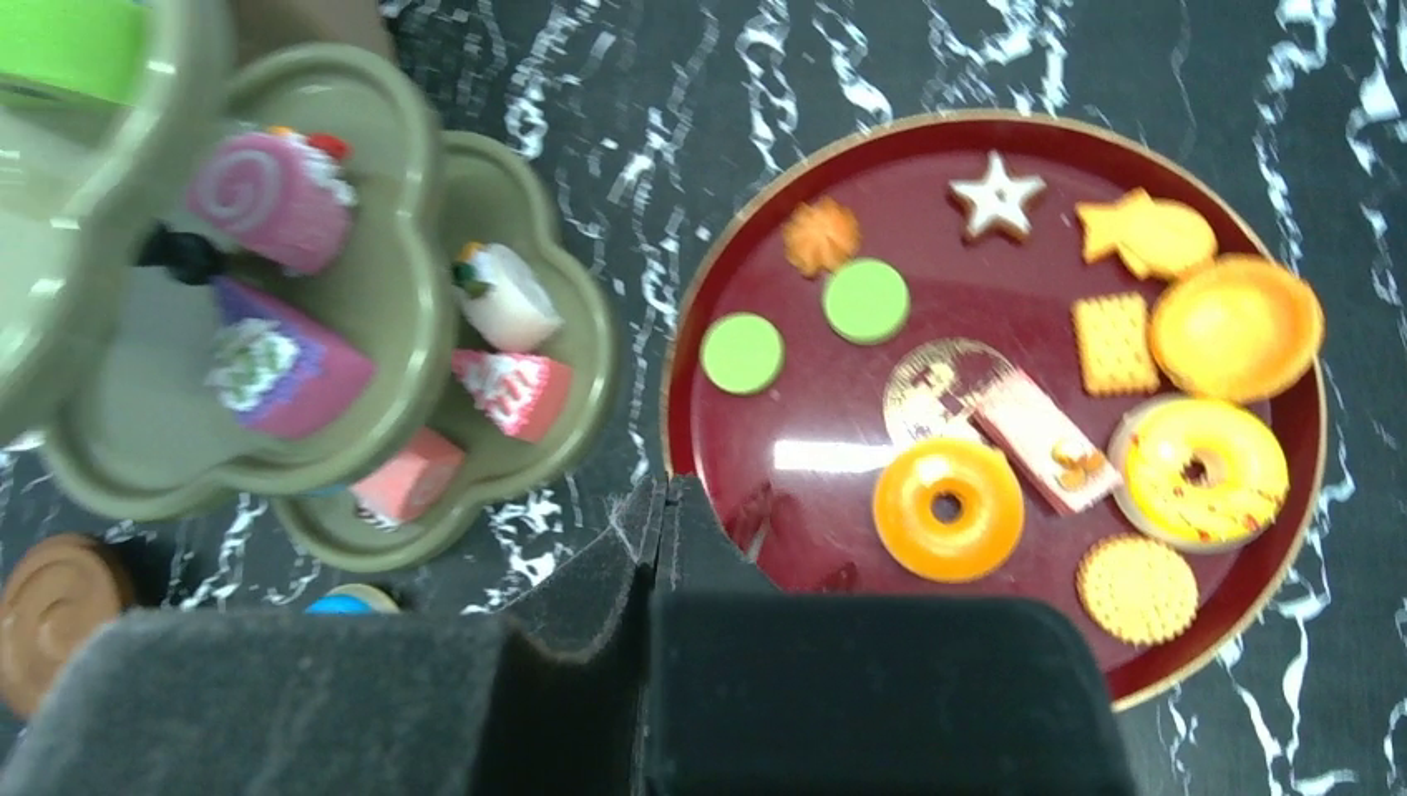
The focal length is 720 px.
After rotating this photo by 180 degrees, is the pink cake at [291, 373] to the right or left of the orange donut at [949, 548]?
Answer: Right
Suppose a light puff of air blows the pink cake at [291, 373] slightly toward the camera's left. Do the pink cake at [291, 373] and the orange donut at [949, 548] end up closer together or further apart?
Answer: Further apart
